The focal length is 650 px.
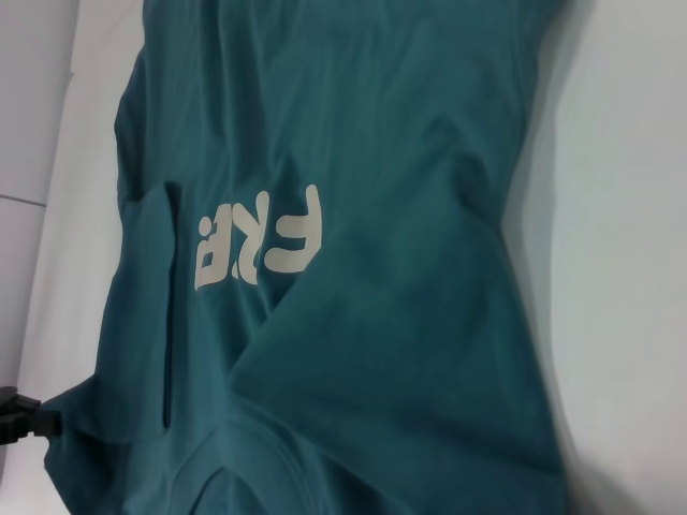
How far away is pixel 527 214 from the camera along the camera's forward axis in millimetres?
237

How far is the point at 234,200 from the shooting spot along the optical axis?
39.1 centimetres

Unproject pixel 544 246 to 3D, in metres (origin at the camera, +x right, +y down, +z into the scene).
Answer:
(0.068, -0.005, 0.229)

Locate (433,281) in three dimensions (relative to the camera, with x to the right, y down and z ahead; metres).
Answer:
(0.032, 0.008, 0.248)

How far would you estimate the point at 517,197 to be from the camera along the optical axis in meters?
0.242

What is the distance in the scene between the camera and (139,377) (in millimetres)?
485

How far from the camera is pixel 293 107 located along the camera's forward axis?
14.97 inches

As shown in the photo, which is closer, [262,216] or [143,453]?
[262,216]

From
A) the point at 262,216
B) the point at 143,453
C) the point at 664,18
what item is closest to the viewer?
the point at 664,18

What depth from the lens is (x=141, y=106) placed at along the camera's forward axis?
592mm

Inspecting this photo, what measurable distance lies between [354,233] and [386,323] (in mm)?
44

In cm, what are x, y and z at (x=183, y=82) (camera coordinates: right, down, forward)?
(-13.6, -14.5, 53.3)

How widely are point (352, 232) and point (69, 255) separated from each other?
56.7cm

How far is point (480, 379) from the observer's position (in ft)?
0.756

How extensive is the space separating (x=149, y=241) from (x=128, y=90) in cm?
18.1

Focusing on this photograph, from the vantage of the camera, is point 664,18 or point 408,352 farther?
point 408,352

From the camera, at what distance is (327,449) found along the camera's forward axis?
24.8 centimetres

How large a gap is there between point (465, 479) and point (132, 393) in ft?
1.099

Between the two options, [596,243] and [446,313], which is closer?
[596,243]

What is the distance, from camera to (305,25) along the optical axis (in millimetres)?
386

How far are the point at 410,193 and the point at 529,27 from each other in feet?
0.252

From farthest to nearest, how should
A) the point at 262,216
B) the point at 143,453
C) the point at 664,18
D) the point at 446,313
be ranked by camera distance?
1. the point at 143,453
2. the point at 262,216
3. the point at 446,313
4. the point at 664,18

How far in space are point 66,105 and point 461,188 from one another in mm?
793
